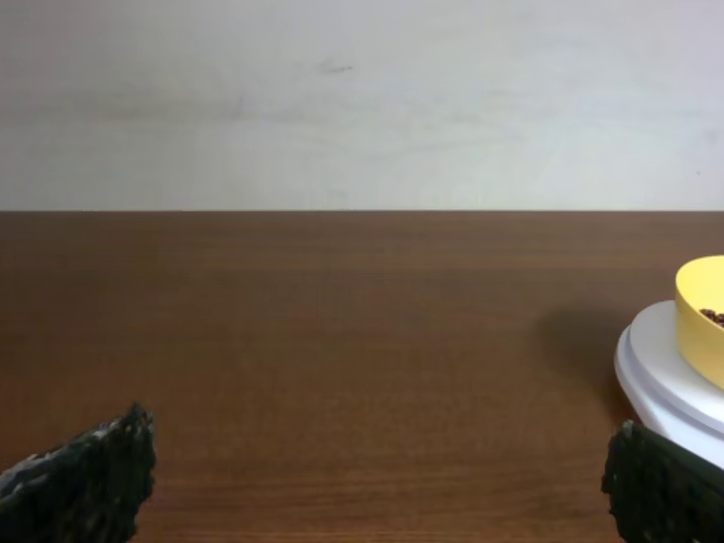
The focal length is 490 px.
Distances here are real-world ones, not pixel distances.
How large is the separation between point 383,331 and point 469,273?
128 mm

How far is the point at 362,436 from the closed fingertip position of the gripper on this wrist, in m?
0.23

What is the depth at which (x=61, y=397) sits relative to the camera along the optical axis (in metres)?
0.35

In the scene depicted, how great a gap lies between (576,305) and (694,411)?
16.5 centimetres

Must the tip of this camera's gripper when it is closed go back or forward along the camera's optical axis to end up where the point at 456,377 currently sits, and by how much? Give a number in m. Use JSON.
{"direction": "forward", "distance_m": 0.261}

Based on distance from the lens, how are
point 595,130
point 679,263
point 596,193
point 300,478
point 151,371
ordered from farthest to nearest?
point 596,193, point 595,130, point 679,263, point 151,371, point 300,478

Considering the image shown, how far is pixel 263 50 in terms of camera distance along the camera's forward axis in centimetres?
53.4

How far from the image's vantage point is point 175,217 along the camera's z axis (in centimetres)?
61.1

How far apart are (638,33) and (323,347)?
47.5cm

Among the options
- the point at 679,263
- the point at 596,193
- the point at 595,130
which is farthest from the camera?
the point at 596,193

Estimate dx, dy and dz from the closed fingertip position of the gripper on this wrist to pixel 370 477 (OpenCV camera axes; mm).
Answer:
(1, 86, 190)

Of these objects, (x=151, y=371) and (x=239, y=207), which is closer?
(x=151, y=371)

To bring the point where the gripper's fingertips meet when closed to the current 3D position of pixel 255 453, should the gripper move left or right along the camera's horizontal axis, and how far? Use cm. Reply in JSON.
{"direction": "left", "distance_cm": 6.9}

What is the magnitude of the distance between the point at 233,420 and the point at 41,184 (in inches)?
18.40

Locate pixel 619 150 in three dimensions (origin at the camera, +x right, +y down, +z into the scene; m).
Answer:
(0.312, -0.147, 0.575)

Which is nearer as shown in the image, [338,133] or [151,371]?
[151,371]

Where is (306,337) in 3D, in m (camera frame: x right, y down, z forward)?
(-0.044, 0.053, 0.402)

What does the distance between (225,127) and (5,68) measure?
237 millimetres

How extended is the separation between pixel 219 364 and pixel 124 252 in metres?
0.23

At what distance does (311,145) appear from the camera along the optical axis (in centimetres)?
58.4

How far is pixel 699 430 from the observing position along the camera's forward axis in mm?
274

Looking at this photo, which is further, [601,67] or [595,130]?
[595,130]

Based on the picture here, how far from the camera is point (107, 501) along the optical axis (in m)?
0.08

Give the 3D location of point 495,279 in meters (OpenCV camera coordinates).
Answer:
(0.132, 0.008, 0.475)

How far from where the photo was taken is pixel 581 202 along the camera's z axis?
60.9 centimetres

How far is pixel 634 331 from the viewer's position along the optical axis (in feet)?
1.12

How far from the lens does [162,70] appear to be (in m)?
0.55
